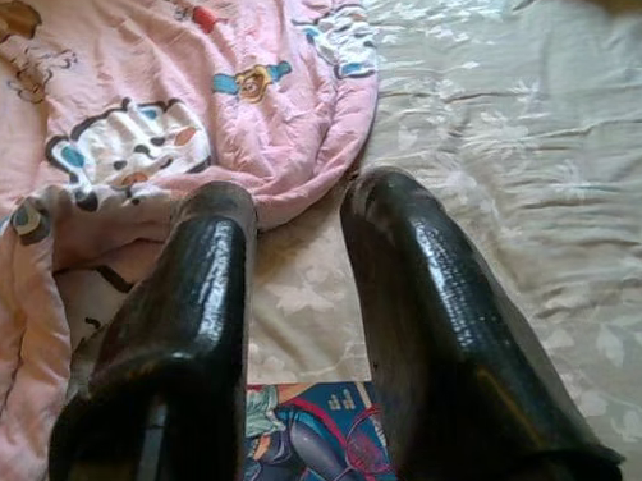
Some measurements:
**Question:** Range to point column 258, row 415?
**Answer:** 37.5 centimetres

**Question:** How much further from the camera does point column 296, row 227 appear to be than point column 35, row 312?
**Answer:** 14.0 centimetres

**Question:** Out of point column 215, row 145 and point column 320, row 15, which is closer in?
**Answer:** point column 215, row 145

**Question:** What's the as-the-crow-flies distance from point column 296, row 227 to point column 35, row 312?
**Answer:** 24.8 centimetres

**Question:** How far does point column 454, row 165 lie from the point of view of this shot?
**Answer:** 59.0 centimetres

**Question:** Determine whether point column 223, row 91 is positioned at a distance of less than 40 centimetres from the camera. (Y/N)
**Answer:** N

